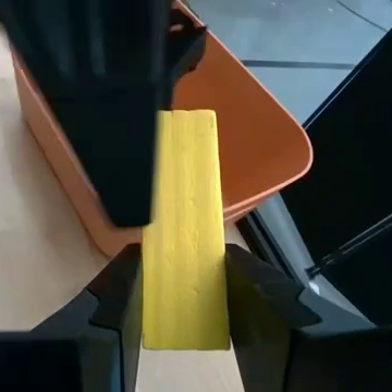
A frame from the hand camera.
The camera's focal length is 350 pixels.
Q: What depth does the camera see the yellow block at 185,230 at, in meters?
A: 0.10 meters
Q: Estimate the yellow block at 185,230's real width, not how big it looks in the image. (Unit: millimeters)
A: 23 millimeters
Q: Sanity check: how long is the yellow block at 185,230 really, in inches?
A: 3 inches
